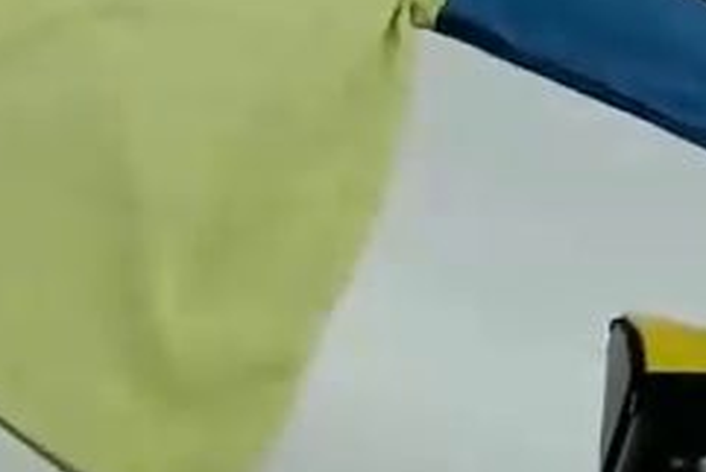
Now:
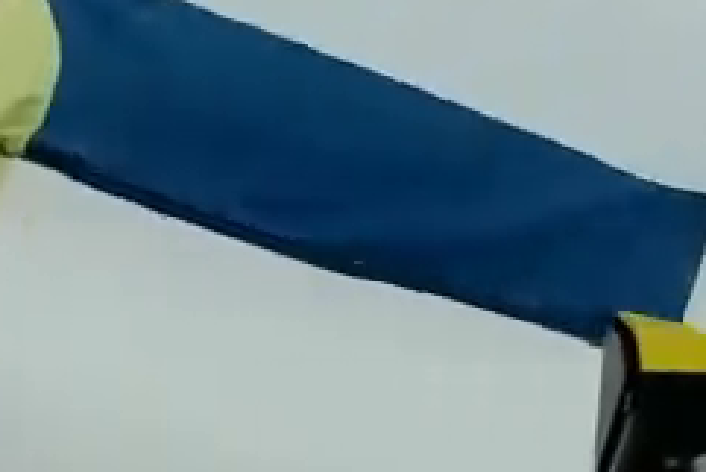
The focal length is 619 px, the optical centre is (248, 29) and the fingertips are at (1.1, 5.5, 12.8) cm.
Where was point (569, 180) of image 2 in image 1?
out of view
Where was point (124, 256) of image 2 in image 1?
[561, 135]
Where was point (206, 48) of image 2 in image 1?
out of view
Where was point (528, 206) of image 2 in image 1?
out of view
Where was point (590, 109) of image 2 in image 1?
out of view
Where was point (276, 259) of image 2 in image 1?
[694, 150]
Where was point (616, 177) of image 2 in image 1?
out of view
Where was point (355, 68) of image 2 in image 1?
out of view
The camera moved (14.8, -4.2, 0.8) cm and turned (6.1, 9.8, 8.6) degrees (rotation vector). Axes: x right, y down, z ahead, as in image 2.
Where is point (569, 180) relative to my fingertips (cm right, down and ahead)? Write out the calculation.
In image 1: out of view, so can't triangulate
Estimated depth ≈ 23.5 cm
Right of the camera ≈ 13.8 cm
Down from the camera ≈ 6.5 cm
From the fingertips = (right, down, depth) − fingertips = (13.8, 6.5, 23.5) − (1.1, 5.5, 12.8) = (12.7, 1.0, 10.7) cm
If I closed now, would that point be between the fingertips? no
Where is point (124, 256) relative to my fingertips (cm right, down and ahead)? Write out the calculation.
In image 1: (561, 135)
Lens distortion: too large to triangulate
Estimated depth ≈ 23.1 cm
Right of the camera ≈ -4.9 cm
Down from the camera ≈ 9.0 cm
From the fingertips = (right, down, depth) − fingertips = (-4.9, 9.0, 23.1) − (1.1, 5.5, 12.8) = (-6.0, 3.5, 10.3) cm
If I closed now, would that point be between the fingertips? no
